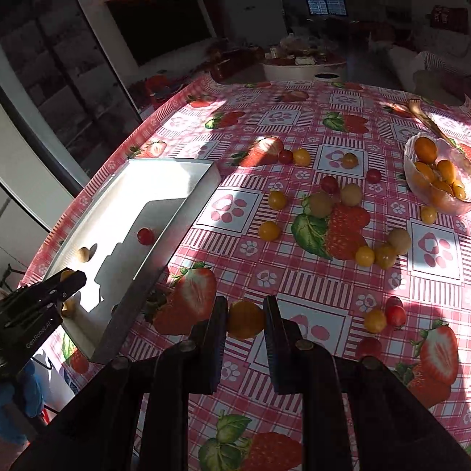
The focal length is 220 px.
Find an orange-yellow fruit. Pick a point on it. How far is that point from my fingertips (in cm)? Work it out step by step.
Where the fingertips would meet: pixel (245, 309), depth ≈ 12.9 cm
Orange-yellow fruit: pixel (246, 320), depth ≈ 11.0 cm
Forward = object depth − fingertip depth = 11.0 − 12.9 = -1.9 cm
Right of the fingertips ≈ 0.0 cm
Down from the fingertips ≈ 0.1 cm
Straight-line distance = √(forward² + right² + down²) = √((-1.9)² + 0.0² + 0.1²) = 1.9 cm
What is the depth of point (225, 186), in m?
0.297
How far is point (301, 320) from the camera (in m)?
0.182
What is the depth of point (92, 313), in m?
0.236
